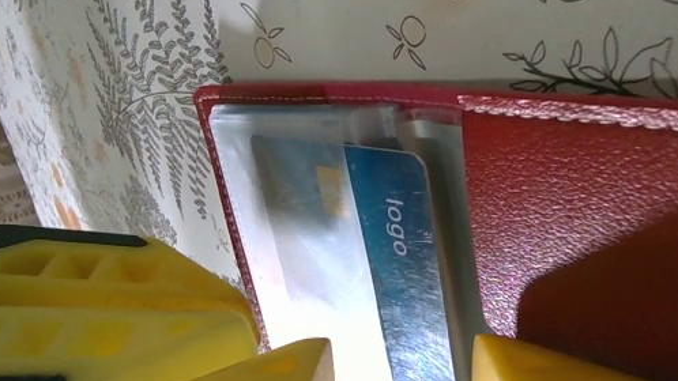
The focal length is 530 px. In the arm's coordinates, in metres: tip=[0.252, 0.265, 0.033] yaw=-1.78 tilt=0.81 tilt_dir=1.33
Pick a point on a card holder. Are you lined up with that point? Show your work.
Card holder: pixel (648, 241)
Going straight down, the gripper lands at: (458, 321)
Error right in the picture ≈ 0.030 m
Error up in the picture ≈ 0.031 m
Picture right, in the arm's axes = (cos(yaw), sin(yaw)) = (cos(-1.78), sin(-1.78)) = (-0.208, -0.978)
Picture up, in the arm's axes = (-sin(yaw), cos(yaw)) = (0.978, -0.208)
Move = error right × picture right + error up × picture up = 0.030 × (-0.208, -0.978) + 0.031 × (0.978, -0.208) = (0.024, -0.036) m
New position = tip + move = (0.252, 0.265) + (0.024, -0.036) = (0.276, 0.229) m
Length of the move = √(0.024² + (-0.036)²) = 0.043 m
Lined up (within 0.02 m)? 0.043 ≥ 0.02, so no
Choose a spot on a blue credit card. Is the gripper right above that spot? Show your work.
Blue credit card: pixel (388, 178)
Going straight down, the gripper lands at: (458, 321)
Error right in the picture ≈ -0.017 m
Error up in the picture ≈ 0.026 m
Picture right, in the arm's axes = (cos(yaw), sin(yaw)) = (cos(-1.78), sin(-1.78)) = (-0.208, -0.978)
Picture up, in the arm's axes = (-sin(yaw), cos(yaw)) = (0.978, -0.208)
Move = error right × picture right + error up × picture up = -0.017 × (-0.208, -0.978) + 0.026 × (0.978, -0.208) = (0.029, 0.011) m
New position = tip + move = (0.252, 0.265) + (0.029, 0.011) = (0.281, 0.276) m
Length of the move = √(0.029² + 0.011²) = 0.031 m
Lined up (within 0.02 m)? 0.031 ≥ 0.02, so no
